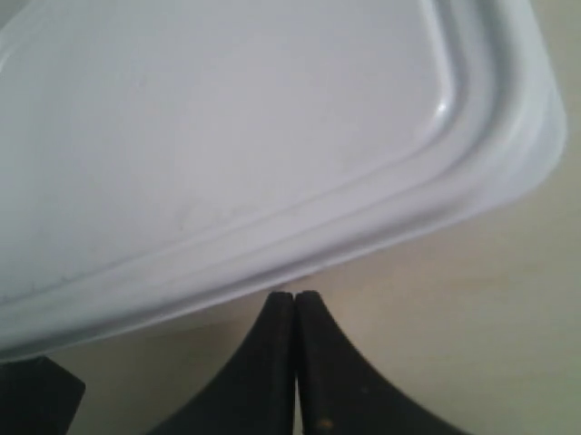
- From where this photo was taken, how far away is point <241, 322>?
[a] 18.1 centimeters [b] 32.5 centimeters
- a
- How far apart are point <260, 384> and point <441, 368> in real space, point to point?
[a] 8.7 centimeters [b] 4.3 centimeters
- a
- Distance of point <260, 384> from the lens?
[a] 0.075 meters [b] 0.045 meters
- a
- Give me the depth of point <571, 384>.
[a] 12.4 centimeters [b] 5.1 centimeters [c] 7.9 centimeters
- a
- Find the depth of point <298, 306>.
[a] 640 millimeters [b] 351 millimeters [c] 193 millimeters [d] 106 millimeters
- d
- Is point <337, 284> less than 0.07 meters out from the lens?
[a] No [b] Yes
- a
